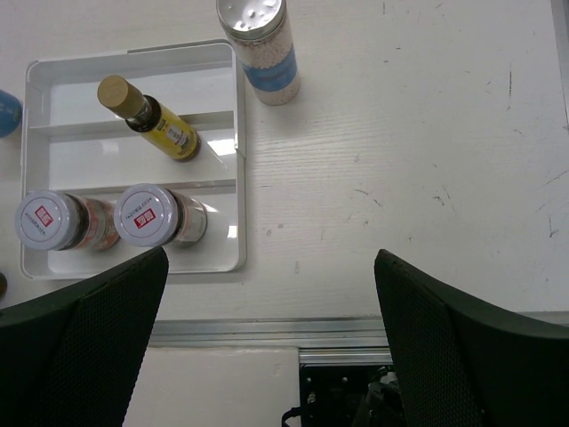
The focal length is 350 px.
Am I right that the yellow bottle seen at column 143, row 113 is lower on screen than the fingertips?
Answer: No.
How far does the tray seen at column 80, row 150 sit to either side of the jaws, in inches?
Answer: Left: 10.3 inches.
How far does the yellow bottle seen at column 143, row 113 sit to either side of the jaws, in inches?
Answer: Left: 4.8 inches.
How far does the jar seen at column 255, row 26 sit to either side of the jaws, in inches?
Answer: Left: 0.8 inches.
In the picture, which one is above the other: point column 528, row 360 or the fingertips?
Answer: The fingertips.
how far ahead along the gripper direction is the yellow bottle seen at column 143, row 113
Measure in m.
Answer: ~0.186 meters.
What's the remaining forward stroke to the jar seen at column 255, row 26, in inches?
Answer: ~8.6 inches.
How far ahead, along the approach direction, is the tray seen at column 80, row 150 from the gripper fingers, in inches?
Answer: ~10.5 inches.
